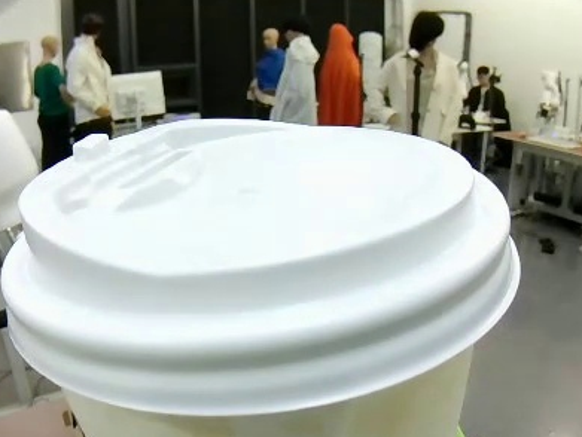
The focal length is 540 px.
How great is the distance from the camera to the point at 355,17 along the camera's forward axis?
26.470 feet

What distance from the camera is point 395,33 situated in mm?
8306

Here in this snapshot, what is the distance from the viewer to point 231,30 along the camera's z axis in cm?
708.6

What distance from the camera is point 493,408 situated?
2.188 m

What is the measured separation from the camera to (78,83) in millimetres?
3944

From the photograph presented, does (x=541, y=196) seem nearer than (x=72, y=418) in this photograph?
No

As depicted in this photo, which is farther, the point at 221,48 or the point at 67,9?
the point at 221,48

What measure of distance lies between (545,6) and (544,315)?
4.852 m

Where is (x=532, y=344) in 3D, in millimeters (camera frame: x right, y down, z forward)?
(1318, 654, 2693)

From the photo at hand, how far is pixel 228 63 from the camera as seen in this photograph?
7.177 metres

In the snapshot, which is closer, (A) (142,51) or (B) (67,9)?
(B) (67,9)

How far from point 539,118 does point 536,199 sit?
85.9 cm

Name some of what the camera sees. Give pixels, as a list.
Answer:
- white paper cup (267, 284)

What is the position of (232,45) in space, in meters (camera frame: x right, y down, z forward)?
(-0.763, -2.380, 7.146)

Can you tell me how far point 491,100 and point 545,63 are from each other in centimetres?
104.0

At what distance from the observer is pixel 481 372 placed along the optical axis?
246.5 cm

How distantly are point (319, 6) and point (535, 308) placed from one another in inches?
236.28

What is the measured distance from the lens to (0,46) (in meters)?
5.527
